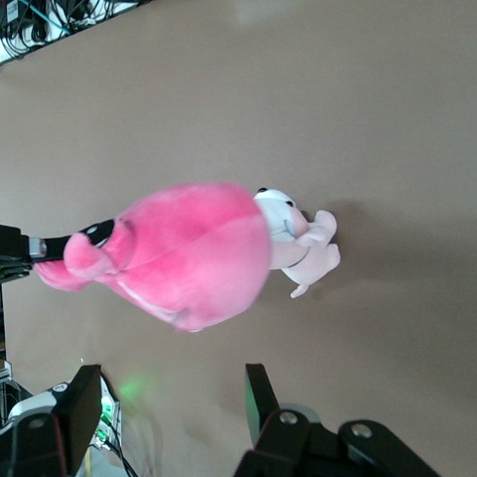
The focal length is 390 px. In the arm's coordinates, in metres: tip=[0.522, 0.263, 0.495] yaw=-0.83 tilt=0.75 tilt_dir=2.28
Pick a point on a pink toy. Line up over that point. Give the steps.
Pink toy: at (185, 253)
Where the gripper would land: (430, 253)
Error right in the picture ≈ -0.044 m
Error up in the picture ≈ 0.045 m
Picture right, in the arm's axes = (cos(yaw), sin(yaw)) = (cos(-0.83), sin(-0.83)) = (0.675, -0.738)
Picture up, in the arm's axes = (-sin(yaw), cos(yaw)) = (0.738, 0.675)
Move = error right × picture right + error up × picture up = -0.044 × (0.675, -0.738) + 0.045 × (0.738, 0.675) = (0.004, 0.063) m
New position = tip + move = (0.522, 0.263) + (0.004, 0.063) = (0.526, 0.326) m
Length of the move = √(0.004² + 0.063²) = 0.063 m
Lined up before the move (within 0.02 m)? 0.063 ≥ 0.02, so no
